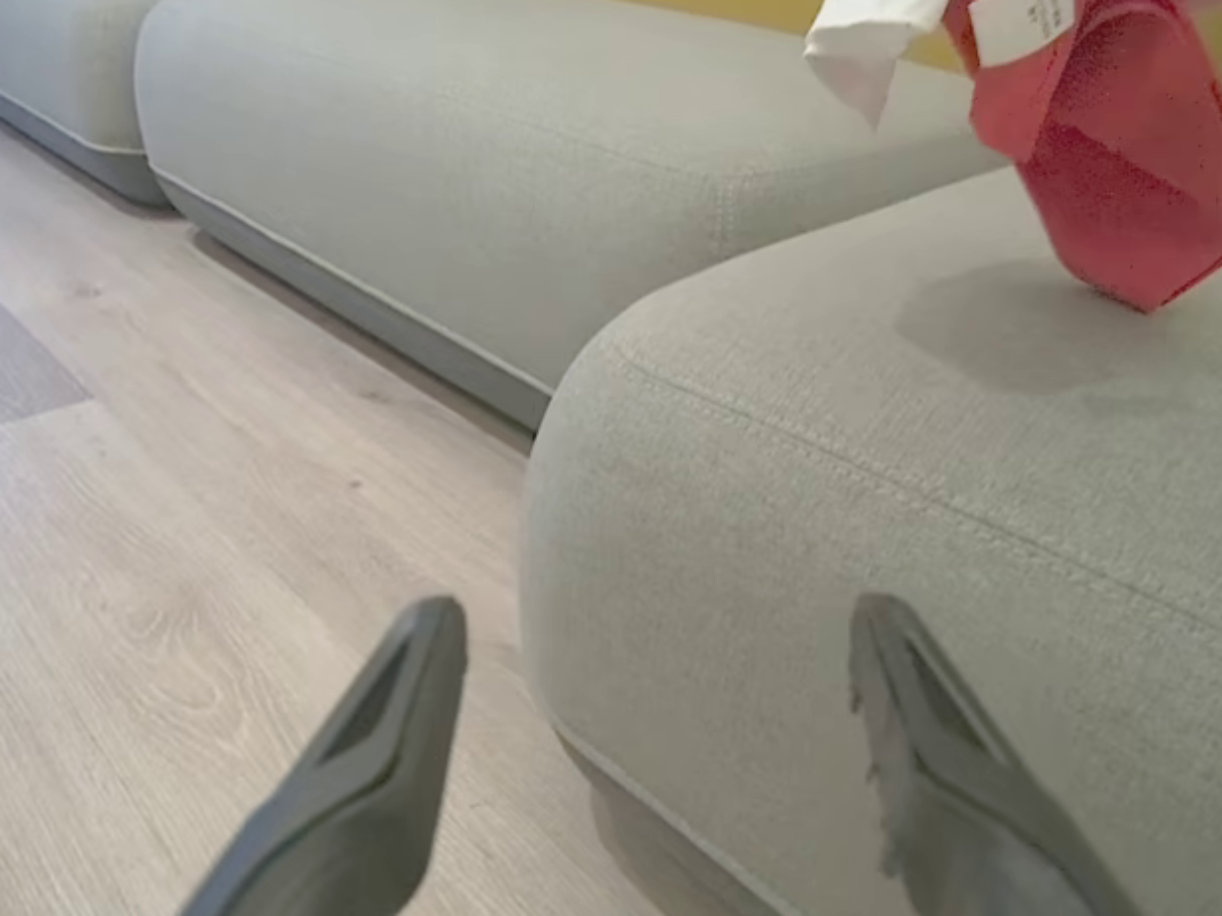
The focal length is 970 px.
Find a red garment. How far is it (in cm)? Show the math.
Position in the image: (1099, 108)
Opposite edges: (973, 76), (1202, 45)
Size in the image = sqrt((1202 - 973)^2 + (76 - 45)^2) = 231 px
Actual size: about 7.4 cm
Distance from the camera = focal length * actual size / size in the image = 970 * 7.4 / 231 = 31.1 cm
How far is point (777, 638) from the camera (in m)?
0.40
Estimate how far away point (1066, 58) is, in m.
0.32
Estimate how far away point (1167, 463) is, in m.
0.35
